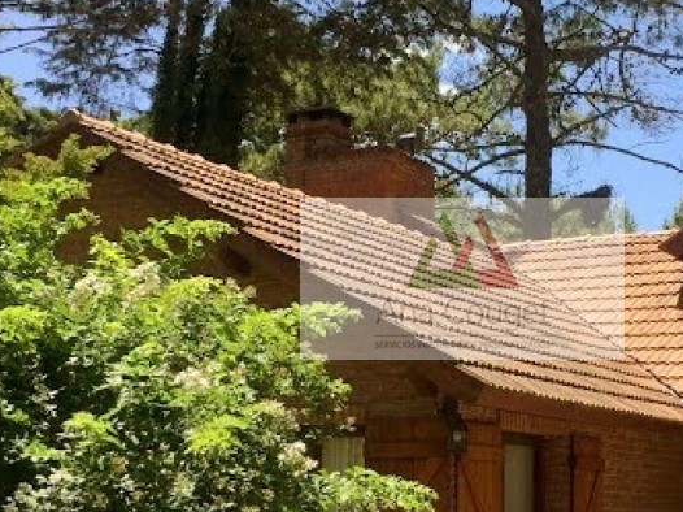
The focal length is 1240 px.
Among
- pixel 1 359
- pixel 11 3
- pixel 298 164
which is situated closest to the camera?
pixel 1 359

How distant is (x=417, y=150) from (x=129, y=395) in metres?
12.0

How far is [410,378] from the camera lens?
445 inches

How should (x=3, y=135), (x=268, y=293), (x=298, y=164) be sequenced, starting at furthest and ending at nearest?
(x=298, y=164)
(x=268, y=293)
(x=3, y=135)

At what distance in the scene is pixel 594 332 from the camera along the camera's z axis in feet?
56.4

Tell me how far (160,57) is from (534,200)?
8920mm

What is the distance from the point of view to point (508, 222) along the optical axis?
2854 centimetres

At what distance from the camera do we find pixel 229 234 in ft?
40.9

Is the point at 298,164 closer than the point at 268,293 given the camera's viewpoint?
No

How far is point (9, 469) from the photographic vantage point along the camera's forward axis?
22.4ft

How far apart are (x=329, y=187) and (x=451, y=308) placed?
420cm

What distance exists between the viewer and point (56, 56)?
1083 inches

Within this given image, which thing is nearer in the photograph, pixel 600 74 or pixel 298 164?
pixel 298 164

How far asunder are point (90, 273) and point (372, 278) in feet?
16.4

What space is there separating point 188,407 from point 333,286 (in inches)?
183

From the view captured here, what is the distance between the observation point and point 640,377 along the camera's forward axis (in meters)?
15.4

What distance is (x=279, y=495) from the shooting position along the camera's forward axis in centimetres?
739

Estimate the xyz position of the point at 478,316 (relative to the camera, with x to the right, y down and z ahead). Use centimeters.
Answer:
(157, 69, 1406)

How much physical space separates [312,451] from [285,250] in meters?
1.95

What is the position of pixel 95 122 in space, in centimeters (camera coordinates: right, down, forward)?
(-263, -143, 1371)

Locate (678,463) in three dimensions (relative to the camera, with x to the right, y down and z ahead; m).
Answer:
(4.24, 2.61, 15.20)

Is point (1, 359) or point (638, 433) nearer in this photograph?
point (1, 359)

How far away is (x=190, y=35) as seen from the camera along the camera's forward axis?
27.7 m
